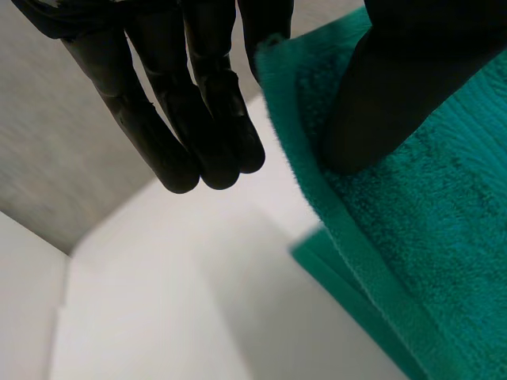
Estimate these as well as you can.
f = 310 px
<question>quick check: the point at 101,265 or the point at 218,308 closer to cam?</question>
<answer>The point at 218,308</answer>
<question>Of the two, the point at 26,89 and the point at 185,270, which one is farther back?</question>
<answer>The point at 26,89</answer>
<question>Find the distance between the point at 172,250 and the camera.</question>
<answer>About 421 millimetres</answer>
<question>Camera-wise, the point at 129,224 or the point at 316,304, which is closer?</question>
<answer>The point at 316,304</answer>
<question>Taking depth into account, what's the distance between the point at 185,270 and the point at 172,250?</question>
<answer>About 55 millimetres</answer>
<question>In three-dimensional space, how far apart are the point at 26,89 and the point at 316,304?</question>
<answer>About 540 millimetres</answer>
